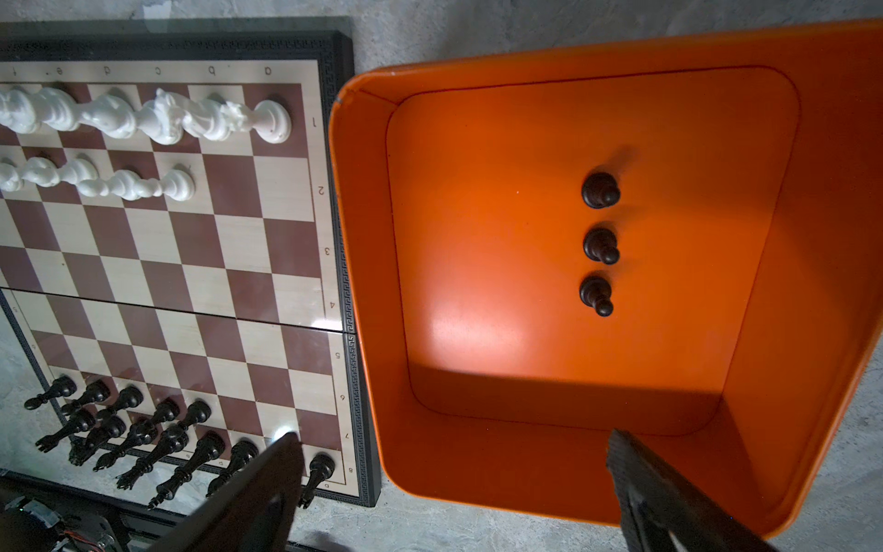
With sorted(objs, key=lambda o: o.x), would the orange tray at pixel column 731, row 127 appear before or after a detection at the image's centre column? after
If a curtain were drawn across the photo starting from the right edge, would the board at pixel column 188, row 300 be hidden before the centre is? no
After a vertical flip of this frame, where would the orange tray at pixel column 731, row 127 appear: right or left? right
